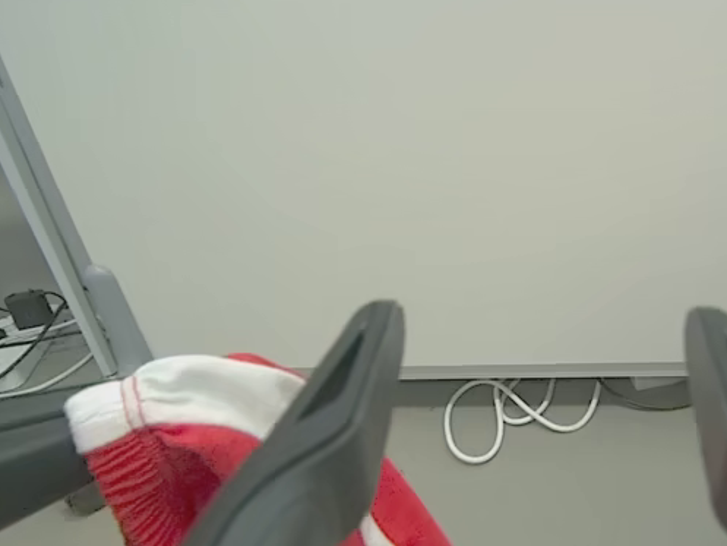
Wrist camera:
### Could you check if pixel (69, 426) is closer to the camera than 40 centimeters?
Yes

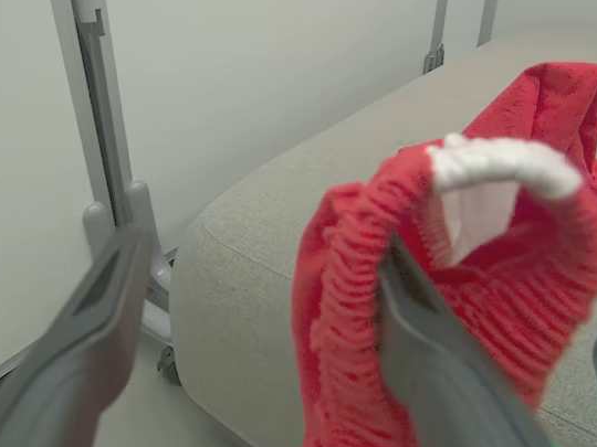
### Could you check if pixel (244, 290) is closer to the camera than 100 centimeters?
Yes

